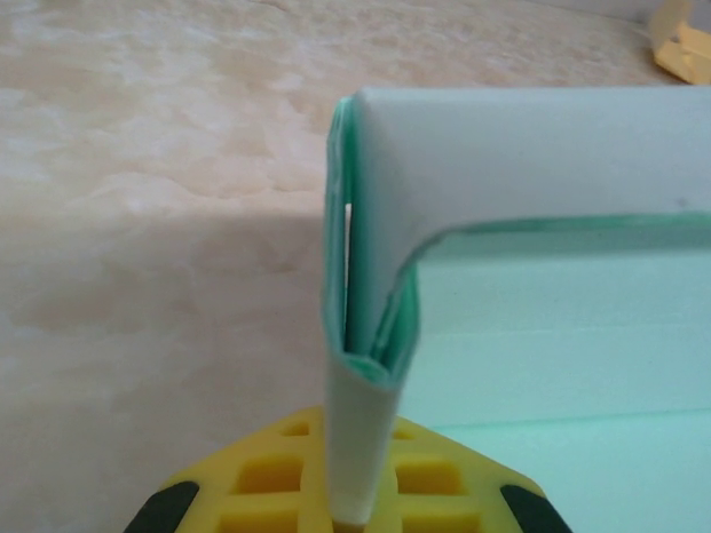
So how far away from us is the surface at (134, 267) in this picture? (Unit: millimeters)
150 mm
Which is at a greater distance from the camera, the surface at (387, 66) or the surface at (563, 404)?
the surface at (387, 66)
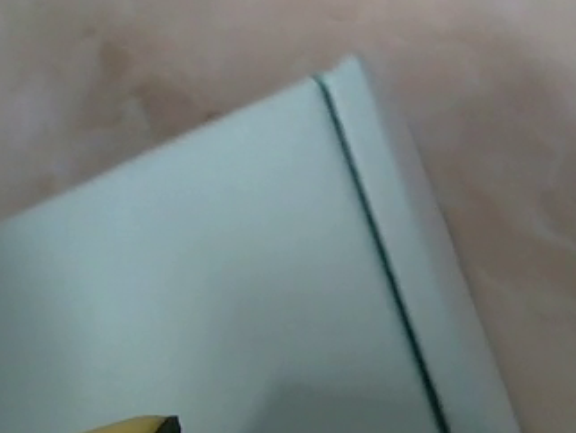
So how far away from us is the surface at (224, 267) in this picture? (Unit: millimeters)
109 mm
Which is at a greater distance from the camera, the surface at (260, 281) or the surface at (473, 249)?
the surface at (473, 249)
